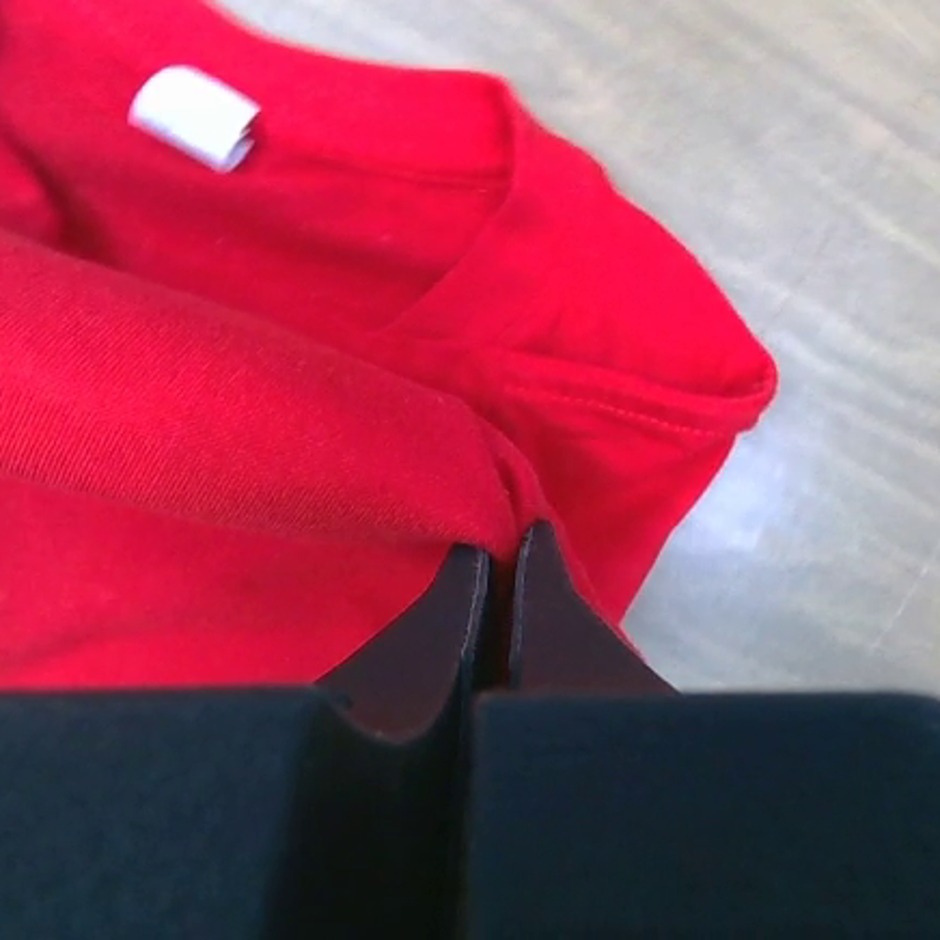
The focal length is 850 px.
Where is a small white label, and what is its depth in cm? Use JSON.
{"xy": [186, 108], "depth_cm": 20.2}
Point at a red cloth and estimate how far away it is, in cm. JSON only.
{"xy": [186, 417], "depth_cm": 13.2}
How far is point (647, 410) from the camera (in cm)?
19.7
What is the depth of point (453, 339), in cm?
20.1
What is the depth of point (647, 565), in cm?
20.6
